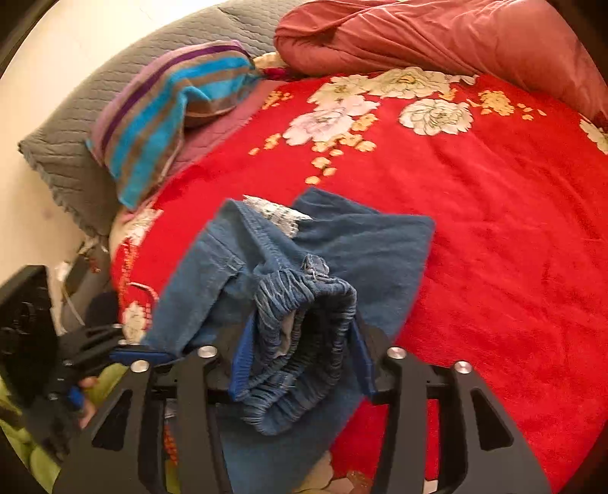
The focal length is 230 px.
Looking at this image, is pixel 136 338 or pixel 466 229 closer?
pixel 466 229

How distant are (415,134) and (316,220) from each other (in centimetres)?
18.1

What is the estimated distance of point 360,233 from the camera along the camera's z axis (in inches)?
5.97

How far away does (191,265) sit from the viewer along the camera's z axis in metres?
0.168

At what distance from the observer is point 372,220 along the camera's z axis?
0.152 m

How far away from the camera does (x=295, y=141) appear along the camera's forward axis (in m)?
0.330

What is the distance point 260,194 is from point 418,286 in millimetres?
216

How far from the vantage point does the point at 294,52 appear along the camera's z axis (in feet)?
1.771

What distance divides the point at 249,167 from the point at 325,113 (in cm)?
16.6

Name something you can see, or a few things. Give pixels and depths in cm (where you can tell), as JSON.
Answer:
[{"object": "elastic waistband", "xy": [304, 304], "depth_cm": 10.0}, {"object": "striped pillow", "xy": [167, 113], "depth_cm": 45.6}, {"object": "grey pillow", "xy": [64, 144]}]

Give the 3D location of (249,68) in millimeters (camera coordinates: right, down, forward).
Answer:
(-170, -594, 573)

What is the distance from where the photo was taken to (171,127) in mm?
468

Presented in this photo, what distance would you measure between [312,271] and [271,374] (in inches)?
2.20

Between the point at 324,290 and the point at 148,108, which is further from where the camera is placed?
the point at 148,108

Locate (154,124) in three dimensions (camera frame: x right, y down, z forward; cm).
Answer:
(-38.9, -33.3, 45.5)

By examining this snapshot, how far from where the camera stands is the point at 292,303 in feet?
0.326

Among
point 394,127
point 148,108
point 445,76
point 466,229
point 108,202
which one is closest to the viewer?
point 466,229

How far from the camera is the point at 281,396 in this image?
0.103 metres
